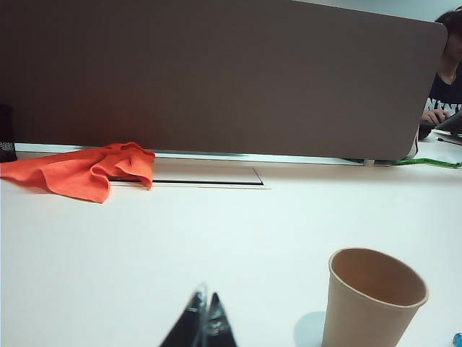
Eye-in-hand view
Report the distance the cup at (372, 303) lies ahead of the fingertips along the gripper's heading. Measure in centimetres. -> Still 10.1cm.
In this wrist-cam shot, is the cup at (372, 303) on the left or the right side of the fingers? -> Right, no doubt.
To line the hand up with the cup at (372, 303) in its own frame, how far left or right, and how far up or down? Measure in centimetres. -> The gripper should go 10.7cm right and 12.0cm down.
